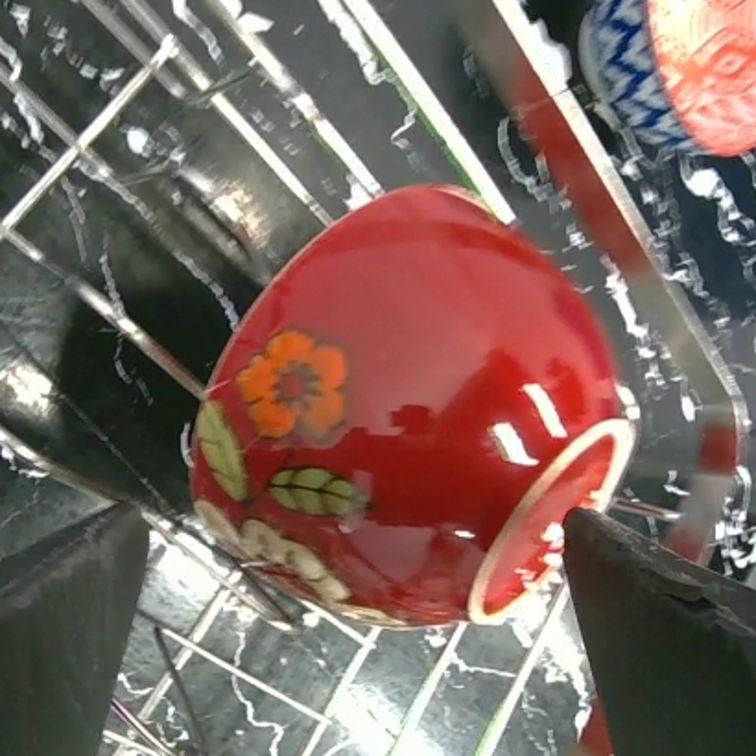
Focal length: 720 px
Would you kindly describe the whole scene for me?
A glossy red bowl with an orange flower and green leaves lies tipped in a metal wire rack, with its foot ring showing. The rack rests on a dark surface with white veins, and part of another item with a blue and white zigzag pattern and a coral-coloured area is at the upper right. Two dark gripper fingers reach in from the lower corners.
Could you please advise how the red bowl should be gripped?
Gently but firmly, as it looks breakable.
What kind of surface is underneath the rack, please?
A dark, shiny surface with white marble-like veins.
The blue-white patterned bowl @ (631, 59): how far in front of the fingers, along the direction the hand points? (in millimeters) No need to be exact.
214 mm
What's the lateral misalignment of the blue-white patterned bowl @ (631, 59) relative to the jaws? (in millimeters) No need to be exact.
107 mm to the right
